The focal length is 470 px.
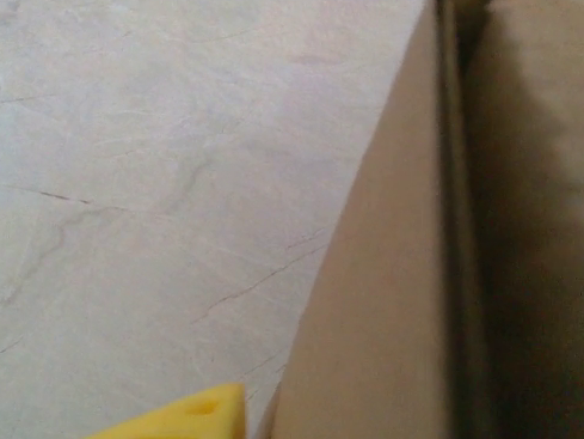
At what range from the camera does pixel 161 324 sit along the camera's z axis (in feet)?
0.512

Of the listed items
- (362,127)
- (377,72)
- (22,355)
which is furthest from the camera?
(377,72)

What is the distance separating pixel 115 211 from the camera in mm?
180

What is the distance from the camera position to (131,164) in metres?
0.198

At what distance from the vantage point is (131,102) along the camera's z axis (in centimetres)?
22.4

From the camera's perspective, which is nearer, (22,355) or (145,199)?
(22,355)

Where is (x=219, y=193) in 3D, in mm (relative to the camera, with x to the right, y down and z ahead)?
(-32, -11, 205)

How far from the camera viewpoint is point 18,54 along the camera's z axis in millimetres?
220

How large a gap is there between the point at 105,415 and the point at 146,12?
9.33 inches

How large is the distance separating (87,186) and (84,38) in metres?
0.107

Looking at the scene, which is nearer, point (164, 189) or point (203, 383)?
point (203, 383)

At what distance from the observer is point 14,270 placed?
0.494 feet

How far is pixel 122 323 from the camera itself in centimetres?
15.2

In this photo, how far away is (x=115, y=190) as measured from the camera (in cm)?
18.6

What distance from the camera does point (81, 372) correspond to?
0.137m

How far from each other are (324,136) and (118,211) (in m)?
0.123

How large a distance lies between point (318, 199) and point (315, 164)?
25mm

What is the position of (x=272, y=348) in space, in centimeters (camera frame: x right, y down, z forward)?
(-0.7, 4.5, 16.4)

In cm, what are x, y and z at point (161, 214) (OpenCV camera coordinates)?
(-5.2, -0.2, 18.6)

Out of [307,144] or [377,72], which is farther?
[377,72]

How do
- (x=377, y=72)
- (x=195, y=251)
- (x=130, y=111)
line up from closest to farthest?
1. (x=195, y=251)
2. (x=130, y=111)
3. (x=377, y=72)

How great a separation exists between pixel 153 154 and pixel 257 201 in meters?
0.050
